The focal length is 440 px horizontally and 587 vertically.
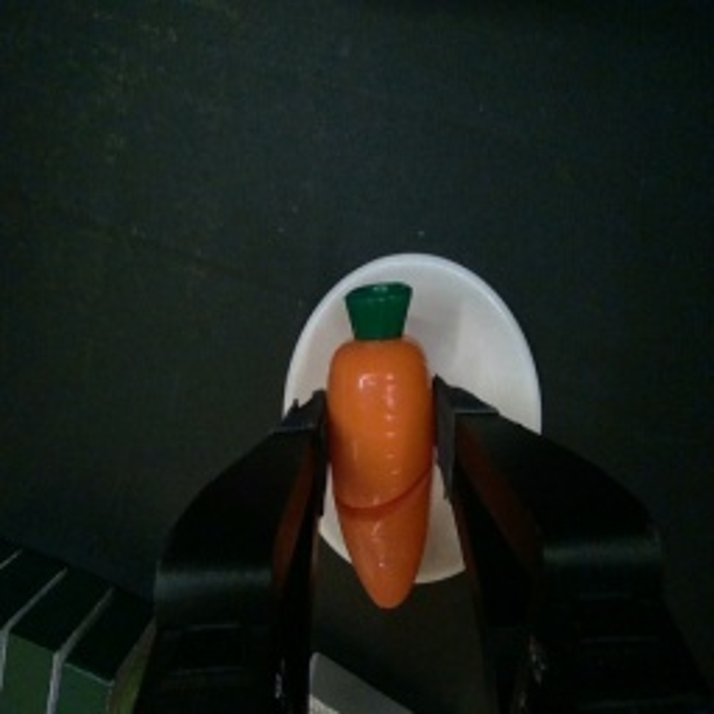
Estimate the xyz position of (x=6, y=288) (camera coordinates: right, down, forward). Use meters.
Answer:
(-0.150, -0.021, 0.185)

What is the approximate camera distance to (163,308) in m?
0.177

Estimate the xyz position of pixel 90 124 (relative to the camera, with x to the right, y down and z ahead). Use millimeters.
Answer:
(-107, -69, 173)

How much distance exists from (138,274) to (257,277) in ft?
0.167

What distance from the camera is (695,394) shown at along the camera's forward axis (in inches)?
6.21

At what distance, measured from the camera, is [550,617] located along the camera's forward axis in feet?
0.235

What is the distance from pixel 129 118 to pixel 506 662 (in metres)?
0.188

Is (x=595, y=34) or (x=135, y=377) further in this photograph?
(x=135, y=377)

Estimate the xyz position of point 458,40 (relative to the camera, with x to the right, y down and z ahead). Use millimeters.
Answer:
(35, -83, 154)

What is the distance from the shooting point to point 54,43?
17.1cm

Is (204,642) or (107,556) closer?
(204,642)

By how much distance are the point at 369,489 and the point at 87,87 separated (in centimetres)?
16.1

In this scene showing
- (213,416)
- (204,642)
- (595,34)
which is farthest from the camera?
(213,416)

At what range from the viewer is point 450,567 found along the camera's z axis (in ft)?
0.566

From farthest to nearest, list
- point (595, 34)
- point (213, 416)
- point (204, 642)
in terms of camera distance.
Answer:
point (213, 416) → point (595, 34) → point (204, 642)

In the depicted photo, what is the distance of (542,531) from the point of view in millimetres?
72

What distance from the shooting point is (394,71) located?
157 mm

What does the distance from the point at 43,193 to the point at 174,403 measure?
3.30 inches

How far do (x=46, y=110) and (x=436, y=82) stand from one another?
15.5 centimetres

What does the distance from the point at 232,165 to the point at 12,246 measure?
10.1cm

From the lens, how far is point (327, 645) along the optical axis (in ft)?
0.613

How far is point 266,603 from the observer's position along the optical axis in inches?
2.77

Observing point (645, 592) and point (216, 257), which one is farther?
point (216, 257)
